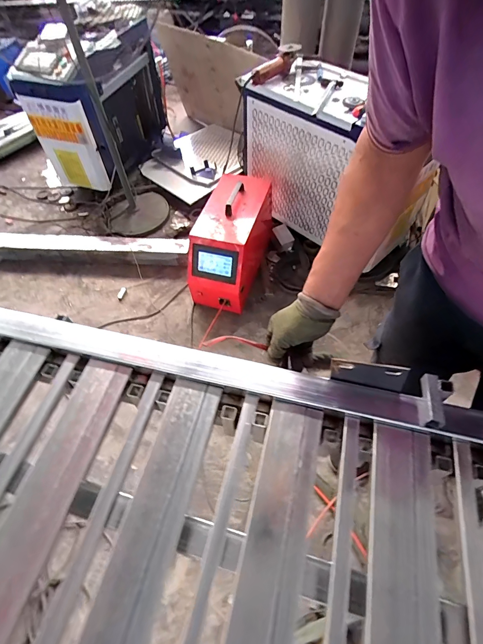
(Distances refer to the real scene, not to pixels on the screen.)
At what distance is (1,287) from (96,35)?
1350mm

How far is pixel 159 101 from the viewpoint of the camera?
2358 mm

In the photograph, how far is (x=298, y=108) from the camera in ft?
4.34

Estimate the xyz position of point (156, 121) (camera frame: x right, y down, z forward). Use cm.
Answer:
(-59.3, -140.0, 234.2)

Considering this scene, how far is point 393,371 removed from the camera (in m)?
0.49

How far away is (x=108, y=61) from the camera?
1.72 m

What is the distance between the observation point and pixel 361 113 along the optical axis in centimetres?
124.7

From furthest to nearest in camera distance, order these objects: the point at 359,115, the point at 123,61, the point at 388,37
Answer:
the point at 123,61, the point at 359,115, the point at 388,37

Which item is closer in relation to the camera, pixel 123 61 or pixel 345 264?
pixel 345 264

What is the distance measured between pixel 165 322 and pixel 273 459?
1.21 meters

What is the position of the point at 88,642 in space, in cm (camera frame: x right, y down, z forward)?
(-17.6, 36.9, 38.6)

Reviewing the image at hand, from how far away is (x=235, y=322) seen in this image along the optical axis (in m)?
1.56

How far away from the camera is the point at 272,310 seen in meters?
1.59

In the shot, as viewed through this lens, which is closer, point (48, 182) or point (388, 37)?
point (388, 37)

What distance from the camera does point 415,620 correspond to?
0.39m

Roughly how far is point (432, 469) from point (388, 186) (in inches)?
16.04

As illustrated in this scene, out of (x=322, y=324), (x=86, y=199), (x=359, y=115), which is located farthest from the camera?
(x=86, y=199)

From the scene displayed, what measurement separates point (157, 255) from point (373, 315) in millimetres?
1129

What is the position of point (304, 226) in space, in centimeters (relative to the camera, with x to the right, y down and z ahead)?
(32.7, -49.7, 174.9)

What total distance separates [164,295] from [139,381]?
1.16 m

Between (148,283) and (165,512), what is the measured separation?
143.4cm

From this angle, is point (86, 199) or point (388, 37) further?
point (86, 199)

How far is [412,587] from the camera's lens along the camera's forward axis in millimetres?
405
